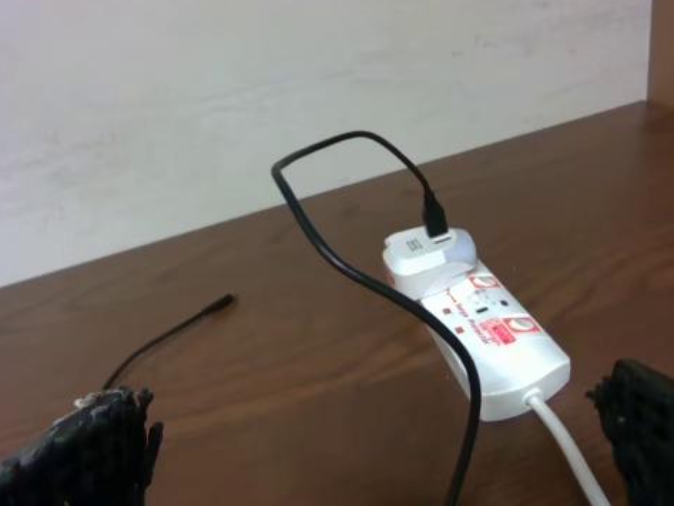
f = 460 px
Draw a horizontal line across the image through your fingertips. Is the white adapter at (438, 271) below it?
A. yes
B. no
B. no
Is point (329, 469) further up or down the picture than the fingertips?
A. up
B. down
B. down
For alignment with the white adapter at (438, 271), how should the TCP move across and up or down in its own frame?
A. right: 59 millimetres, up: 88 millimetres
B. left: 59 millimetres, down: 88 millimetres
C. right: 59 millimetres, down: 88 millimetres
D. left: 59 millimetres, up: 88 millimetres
C. right: 59 millimetres, down: 88 millimetres
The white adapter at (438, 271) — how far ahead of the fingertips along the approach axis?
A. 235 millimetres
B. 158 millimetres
A. 235 millimetres
